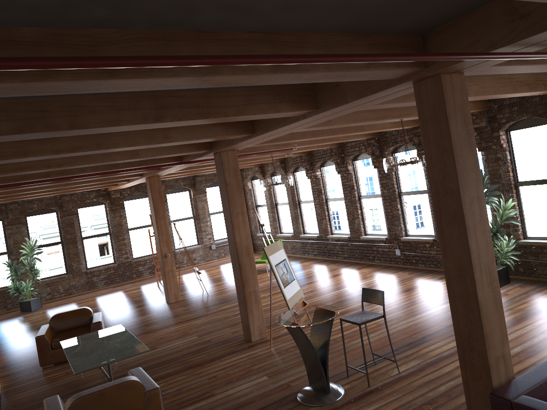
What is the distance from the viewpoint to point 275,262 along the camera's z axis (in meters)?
6.87

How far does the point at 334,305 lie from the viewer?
8.85 meters

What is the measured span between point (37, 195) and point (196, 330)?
685 centimetres

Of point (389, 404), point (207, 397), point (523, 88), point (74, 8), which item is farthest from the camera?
point (523, 88)

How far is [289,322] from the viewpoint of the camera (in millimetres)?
5156

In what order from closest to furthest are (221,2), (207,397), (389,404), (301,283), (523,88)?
(221,2)
(389,404)
(207,397)
(523,88)
(301,283)

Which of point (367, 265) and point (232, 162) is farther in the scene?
point (367, 265)

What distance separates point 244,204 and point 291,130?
1975mm

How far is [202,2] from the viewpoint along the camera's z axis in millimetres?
2341

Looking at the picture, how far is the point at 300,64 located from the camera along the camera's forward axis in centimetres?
306

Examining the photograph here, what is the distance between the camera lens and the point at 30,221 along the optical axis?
14497 millimetres

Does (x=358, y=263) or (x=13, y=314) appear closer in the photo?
(x=358, y=263)

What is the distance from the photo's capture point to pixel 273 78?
10.2 ft

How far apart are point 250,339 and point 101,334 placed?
233cm

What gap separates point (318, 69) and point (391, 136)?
8053 millimetres

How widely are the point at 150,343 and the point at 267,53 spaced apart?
6927mm

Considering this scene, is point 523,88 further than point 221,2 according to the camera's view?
Yes

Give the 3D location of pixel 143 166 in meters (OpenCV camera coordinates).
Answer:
(-2.34, -0.29, 8.53)

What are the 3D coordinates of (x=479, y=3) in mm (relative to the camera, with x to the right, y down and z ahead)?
(1350, -1179, 3103)

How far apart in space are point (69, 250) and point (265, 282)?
6.80 metres

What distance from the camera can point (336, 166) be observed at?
500 inches

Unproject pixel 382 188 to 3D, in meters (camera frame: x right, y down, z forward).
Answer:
(2.62, 0.13, 11.36)

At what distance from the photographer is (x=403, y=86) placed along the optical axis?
13.3 ft
